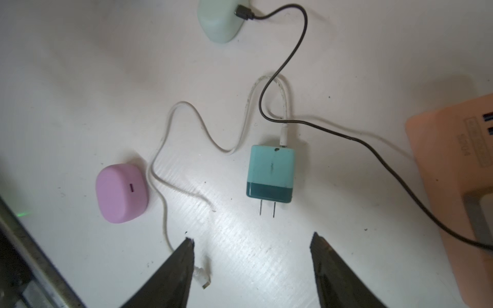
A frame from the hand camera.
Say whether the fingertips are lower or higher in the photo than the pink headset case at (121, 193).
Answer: lower
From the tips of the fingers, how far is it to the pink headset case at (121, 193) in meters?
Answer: 0.158
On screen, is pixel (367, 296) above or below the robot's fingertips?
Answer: below
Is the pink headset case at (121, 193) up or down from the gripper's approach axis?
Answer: down
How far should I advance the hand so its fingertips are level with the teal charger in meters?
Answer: 0.066
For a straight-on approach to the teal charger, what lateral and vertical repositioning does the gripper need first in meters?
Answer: right 0.017 / up 0.003
